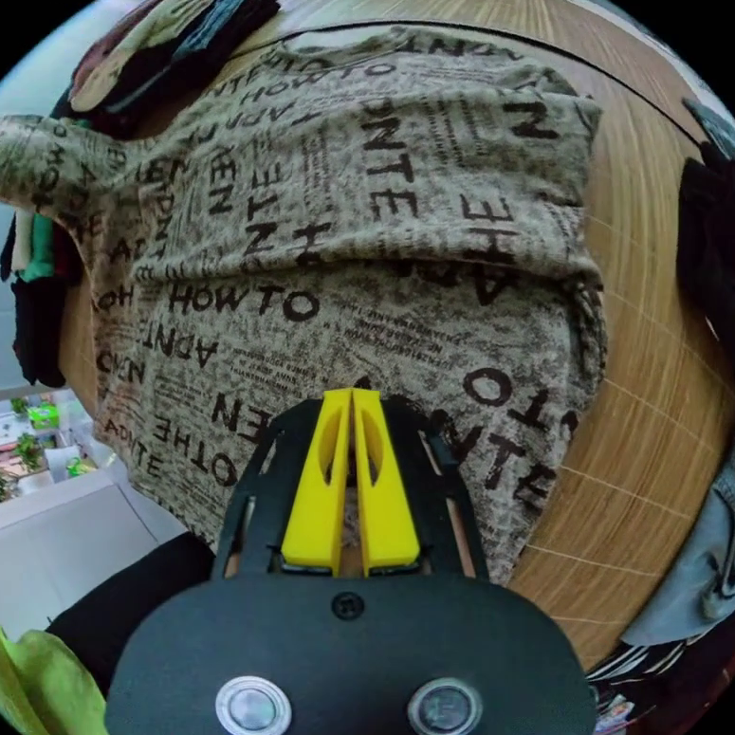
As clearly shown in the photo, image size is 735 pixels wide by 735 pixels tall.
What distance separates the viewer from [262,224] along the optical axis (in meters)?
0.221

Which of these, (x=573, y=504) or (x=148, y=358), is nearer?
(x=573, y=504)

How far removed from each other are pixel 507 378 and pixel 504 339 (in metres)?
0.027

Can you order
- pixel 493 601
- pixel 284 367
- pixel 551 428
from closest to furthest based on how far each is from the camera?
pixel 493 601
pixel 551 428
pixel 284 367

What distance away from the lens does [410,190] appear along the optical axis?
0.624 ft

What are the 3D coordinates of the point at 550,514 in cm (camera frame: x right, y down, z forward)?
(15.1, 11.2, 16.4)

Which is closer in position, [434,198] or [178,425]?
[434,198]

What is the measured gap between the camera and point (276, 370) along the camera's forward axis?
22.5 centimetres

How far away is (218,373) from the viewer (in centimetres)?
24.6

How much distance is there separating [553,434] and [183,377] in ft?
1.179

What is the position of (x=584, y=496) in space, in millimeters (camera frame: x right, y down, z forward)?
(179, 96, 157)

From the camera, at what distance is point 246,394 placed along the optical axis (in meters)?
0.236

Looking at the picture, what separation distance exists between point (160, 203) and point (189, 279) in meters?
0.166

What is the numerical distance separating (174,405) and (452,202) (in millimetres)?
353

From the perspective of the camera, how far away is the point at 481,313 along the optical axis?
18.0 centimetres

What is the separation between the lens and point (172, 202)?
0.264 metres

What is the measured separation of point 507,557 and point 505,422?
0.363 feet

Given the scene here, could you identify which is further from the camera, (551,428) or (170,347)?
(170,347)

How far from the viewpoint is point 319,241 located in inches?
8.21

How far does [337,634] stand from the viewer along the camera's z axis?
0.034 metres

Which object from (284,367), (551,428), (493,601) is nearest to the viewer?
(493,601)

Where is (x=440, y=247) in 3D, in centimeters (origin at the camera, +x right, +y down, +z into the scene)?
(4.7, -7.9, 16.3)

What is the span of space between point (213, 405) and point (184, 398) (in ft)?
0.176
